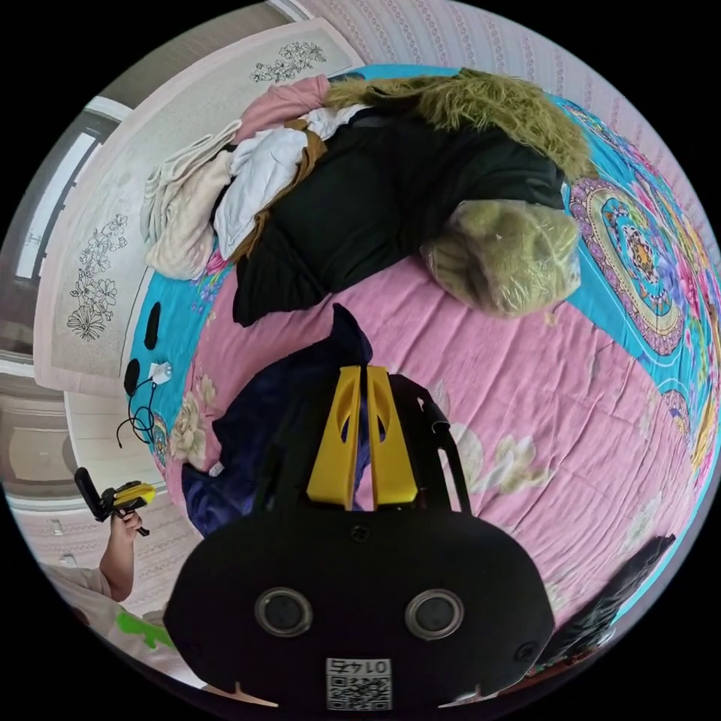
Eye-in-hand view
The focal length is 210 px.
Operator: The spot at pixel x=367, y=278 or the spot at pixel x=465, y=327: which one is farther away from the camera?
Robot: the spot at pixel x=367, y=278
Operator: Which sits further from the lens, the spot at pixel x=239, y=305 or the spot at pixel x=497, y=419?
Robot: the spot at pixel x=239, y=305
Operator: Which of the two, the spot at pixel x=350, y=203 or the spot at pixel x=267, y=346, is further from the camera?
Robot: the spot at pixel x=267, y=346
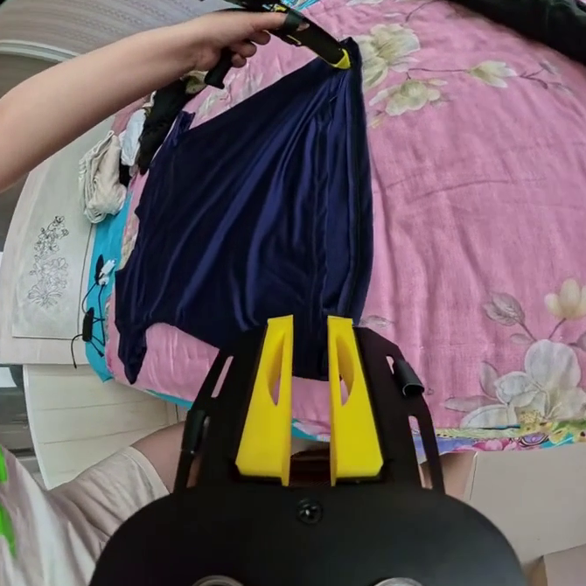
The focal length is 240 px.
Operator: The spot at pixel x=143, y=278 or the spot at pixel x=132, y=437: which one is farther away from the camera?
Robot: the spot at pixel x=132, y=437
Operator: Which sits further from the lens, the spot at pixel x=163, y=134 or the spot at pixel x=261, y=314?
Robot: the spot at pixel x=163, y=134
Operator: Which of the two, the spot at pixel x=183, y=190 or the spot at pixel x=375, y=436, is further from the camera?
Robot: the spot at pixel x=183, y=190
